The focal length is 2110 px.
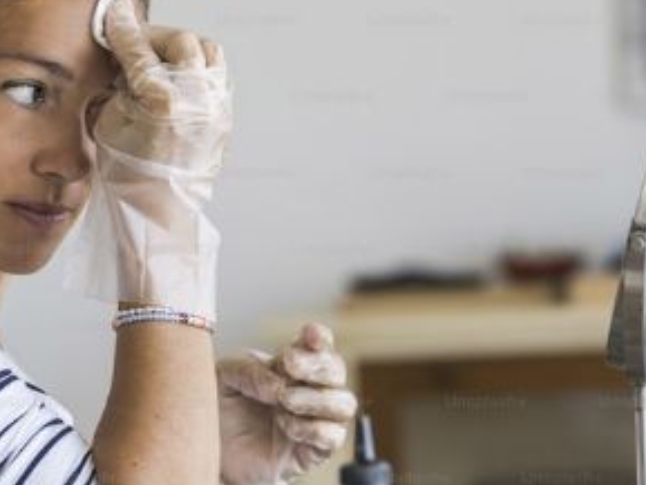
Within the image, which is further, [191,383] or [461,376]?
[461,376]

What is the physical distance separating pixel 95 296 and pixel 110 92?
0.52 ft

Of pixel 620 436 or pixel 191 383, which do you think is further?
pixel 620 436

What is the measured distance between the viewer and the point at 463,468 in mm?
3983

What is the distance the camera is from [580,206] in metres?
4.01

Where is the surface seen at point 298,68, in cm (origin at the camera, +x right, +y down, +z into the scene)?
(-5, -34, 410)

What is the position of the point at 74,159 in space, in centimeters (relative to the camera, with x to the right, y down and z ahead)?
(-19, -6, 162)

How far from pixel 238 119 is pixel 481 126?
1.55 feet

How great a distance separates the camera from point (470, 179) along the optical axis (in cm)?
405

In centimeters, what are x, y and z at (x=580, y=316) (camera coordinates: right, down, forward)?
(44, 13, 363)

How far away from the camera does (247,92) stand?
4.11 meters

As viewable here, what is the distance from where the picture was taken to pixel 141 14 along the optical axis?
1.69 metres

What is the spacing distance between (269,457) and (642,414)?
15.4 inches

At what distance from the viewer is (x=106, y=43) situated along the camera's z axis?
63.4 inches

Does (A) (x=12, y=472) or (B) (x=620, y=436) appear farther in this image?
(B) (x=620, y=436)

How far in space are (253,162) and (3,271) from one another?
241cm

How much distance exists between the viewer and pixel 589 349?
11.9 feet

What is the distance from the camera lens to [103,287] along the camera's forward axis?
1.60 meters

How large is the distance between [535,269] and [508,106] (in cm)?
40

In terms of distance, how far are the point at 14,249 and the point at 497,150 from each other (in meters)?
2.46

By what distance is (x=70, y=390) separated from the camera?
13.6ft
